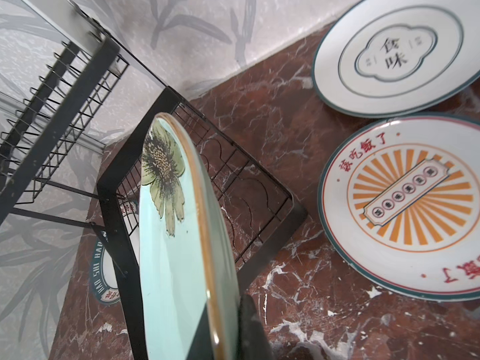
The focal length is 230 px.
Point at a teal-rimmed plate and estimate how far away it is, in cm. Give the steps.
Location: (436, 204)
Endpoints: (433, 299), (439, 114)
Size in pixels = sqrt((439 - 433)^2 + (299 - 114)^2) = 185 px
True size: about 17.5 cm
Distance from the camera = focal length * true size / size in pixels = 230 * 17.5 / 185 = 21.8 cm
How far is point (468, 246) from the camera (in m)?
0.206
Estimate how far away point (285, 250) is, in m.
0.306
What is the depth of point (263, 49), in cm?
48.0
